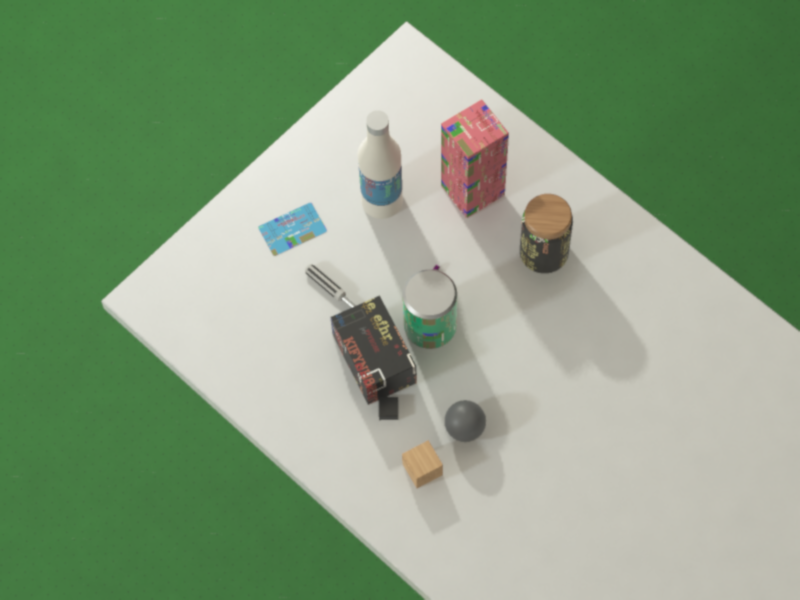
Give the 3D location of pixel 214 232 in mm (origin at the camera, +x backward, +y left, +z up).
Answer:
(-2800, 265, 97)

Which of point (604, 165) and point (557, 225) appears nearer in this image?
point (557, 225)

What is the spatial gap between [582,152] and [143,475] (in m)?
1.006

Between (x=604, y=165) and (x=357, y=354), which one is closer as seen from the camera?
(x=357, y=354)

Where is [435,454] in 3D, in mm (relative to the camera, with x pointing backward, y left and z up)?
(-2611, -47, -206)

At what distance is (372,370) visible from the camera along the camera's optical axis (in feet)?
8.653

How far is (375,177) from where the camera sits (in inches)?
105.95

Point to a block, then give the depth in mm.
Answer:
[388, 408], 2666 mm

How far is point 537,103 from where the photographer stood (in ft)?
12.100

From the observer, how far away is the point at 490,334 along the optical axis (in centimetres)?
272.6

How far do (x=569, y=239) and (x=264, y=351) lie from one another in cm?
45.0

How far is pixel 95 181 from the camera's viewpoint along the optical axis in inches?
143.15

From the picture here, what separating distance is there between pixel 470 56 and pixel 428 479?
1.318 meters

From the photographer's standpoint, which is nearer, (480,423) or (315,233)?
(480,423)

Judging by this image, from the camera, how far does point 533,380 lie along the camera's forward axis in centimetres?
269.6

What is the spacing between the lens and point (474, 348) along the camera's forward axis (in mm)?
2717

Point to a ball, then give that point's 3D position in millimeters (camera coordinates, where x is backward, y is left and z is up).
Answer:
(465, 421), at (-2614, -87, -162)

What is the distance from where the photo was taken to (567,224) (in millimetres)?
2658

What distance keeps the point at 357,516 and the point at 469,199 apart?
1.563 ft
